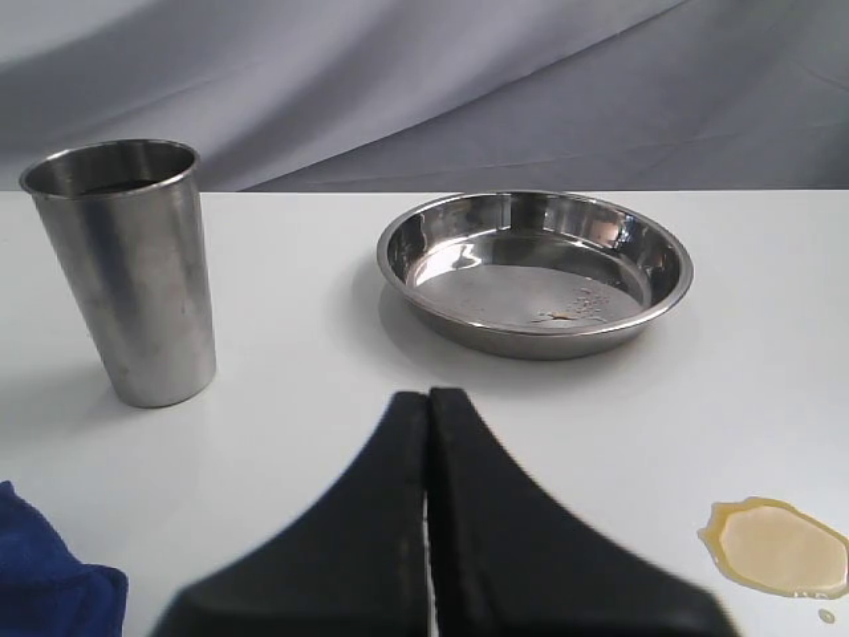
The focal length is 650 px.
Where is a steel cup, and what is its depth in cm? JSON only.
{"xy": [128, 271], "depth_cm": 33.5}
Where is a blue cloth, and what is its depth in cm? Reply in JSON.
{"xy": [47, 579], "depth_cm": 26.5}
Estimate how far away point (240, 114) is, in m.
0.93
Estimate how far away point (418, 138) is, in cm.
97.7
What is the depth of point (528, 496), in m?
0.08
